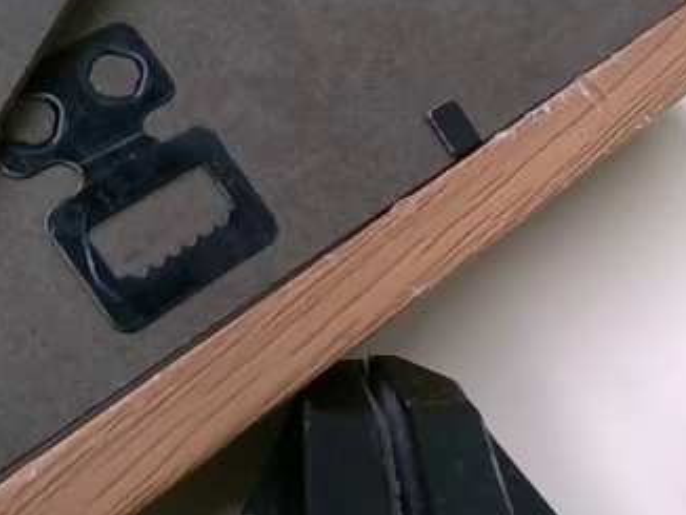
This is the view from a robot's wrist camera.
Check: the spot at pixel (268, 343) nearer than 8 inches to camera? Write 1 for yes and 0 for no. -> 1
So how far away from us is the spot at pixel (487, 83) in this picture in inches? A rough figure will do. -> 4 inches.
Guess how far the spot at pixel (644, 104) is from the lens. Report lengths in inches. A rough figure will do. -> 4 inches.
